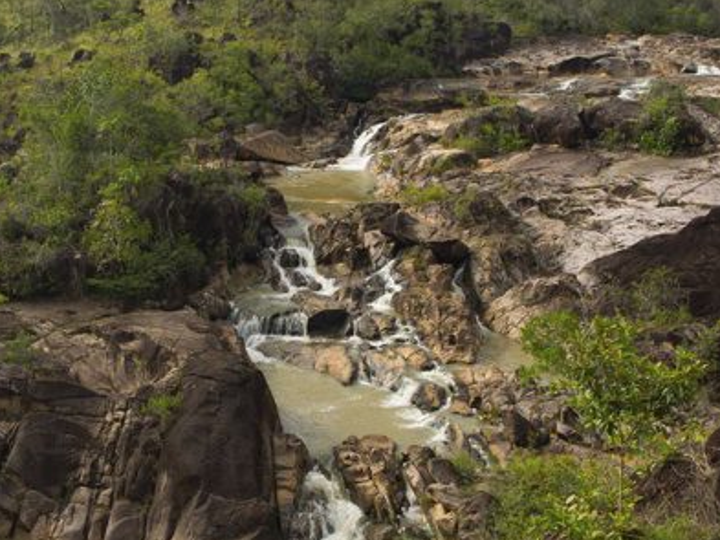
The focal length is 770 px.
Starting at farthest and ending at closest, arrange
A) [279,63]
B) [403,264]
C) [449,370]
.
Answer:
1. [279,63]
2. [403,264]
3. [449,370]

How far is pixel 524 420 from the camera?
2137 centimetres

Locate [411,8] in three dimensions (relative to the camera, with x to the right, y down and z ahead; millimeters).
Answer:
(4694, -24547, 72213)

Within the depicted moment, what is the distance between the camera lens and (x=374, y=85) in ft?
213

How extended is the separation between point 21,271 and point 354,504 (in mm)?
14943

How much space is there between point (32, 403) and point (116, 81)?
16518 millimetres

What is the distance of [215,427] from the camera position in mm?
18995

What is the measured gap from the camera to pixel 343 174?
165 feet

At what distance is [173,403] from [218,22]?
208 feet

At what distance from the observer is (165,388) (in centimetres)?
2058

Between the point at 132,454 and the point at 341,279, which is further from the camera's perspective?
the point at 341,279

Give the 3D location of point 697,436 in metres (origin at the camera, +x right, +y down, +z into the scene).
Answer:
(4.68, 2.32, 11.29)

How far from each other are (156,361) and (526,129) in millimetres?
31272

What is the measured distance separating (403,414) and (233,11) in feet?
210

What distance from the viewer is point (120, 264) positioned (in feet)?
90.1

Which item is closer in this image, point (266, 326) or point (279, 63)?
point (266, 326)

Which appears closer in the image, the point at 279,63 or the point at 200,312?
the point at 200,312

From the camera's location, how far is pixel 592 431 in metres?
12.2

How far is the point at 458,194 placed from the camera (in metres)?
37.1

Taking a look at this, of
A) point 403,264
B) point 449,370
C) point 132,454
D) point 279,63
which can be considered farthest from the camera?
point 279,63

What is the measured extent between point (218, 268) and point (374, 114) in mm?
31099

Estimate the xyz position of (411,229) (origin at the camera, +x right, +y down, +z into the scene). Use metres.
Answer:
(2.15, -1.75, 33.43)

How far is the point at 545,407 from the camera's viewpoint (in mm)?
22178
